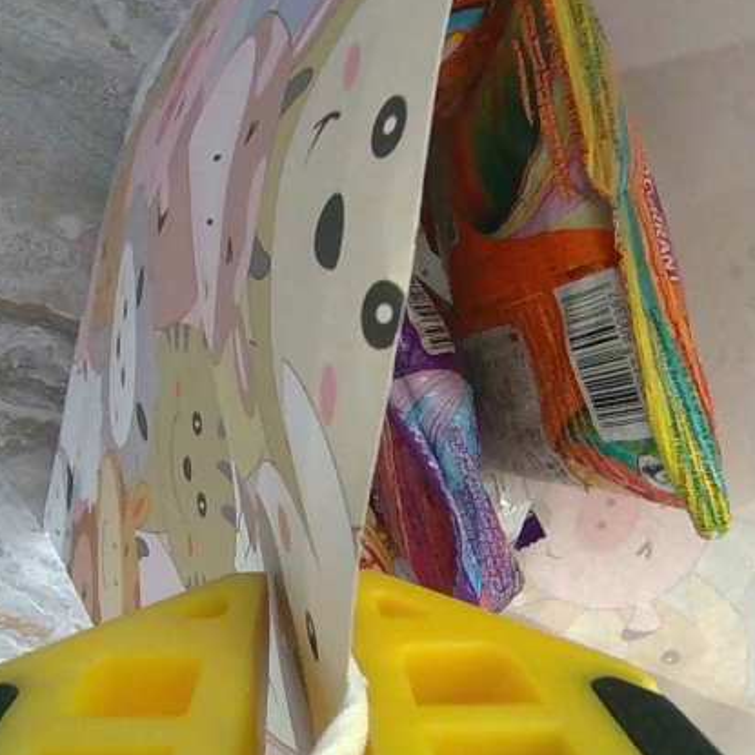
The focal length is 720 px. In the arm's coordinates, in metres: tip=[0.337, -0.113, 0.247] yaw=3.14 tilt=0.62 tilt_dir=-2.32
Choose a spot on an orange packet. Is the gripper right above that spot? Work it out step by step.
Orange packet: at (543, 293)
Spot straight below the gripper: (205, 536)
Offset right in the image ≈ 0.086 m
Offset up in the image ≈ 0.045 m
Image right, in the arm's axes = (cos(yaw), sin(yaw)) = (cos(3.14), sin(3.14)) = (-1.000, 0.002)
Image up, in the arm's axes = (-sin(yaw), cos(yaw)) = (-0.002, -1.000)
Move = offset right × image right + offset up × image up = 0.086 × (-1.000, 0.002) + 0.045 × (-0.002, -1.000) = (-0.086, -0.045) m
New position = tip + move = (0.337, -0.113) + (-0.086, -0.045) = (0.251, -0.158) m
Length of the move = √((-0.086)² + (-0.045)²) = 0.097 m
Lined up (within 0.02 m)? 0.097 ≥ 0.02, so no
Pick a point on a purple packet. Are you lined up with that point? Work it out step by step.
Purple packet: at (433, 466)
Spot straight below the gripper: (205, 536)
Offset right in the image ≈ 0.056 m
Offset up in the image ≈ 0.007 m
Image right, in the arm's axes = (cos(yaw), sin(yaw)) = (cos(3.14), sin(3.14)) = (-1.000, 0.002)
Image up, in the arm's axes = (-sin(yaw), cos(yaw)) = (-0.002, -1.000)
Move = offset right × image right + offset up × image up = 0.056 × (-1.000, 0.002) + 0.007 × (-0.002, -1.000) = (-0.056, -0.007) m
New position = tip + move = (0.337, -0.113) + (-0.056, -0.007) = (0.281, -0.120) m
Length of the move = √((-0.056)² + (-0.007)²) = 0.056 m
Lined up (within 0.02 m)? 0.056 ≥ 0.02, so no
